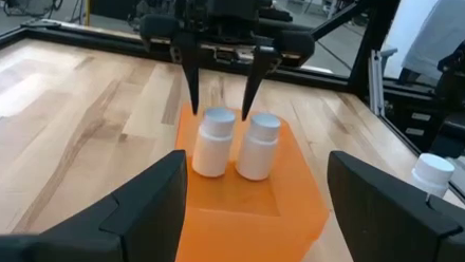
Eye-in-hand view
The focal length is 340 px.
With respect to the camera, is the bottle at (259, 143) moved farther or closer when it's brought to the orange basket at (254, 220)? -> Closer.
Taking the orange basket at (254, 220) as the starting point, is the round cap at (217, 127) up or down in the frame? -> Up.
quick one: in the image, would the orange basket at (254, 220) go down or up to get to the bottle? -> Up.
How does the orange basket at (254, 220) compare with the round cap at (217, 127) in distance from the camera? Answer farther or closer. -> Closer.
Is the round cap at (217, 127) to the left or right of the gripper in the image? -> Left.
